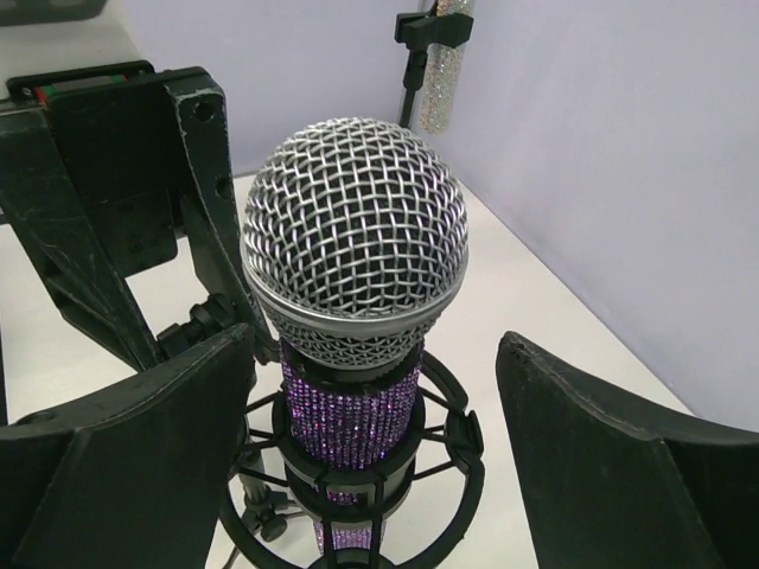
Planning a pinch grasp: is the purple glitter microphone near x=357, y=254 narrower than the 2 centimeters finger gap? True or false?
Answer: false
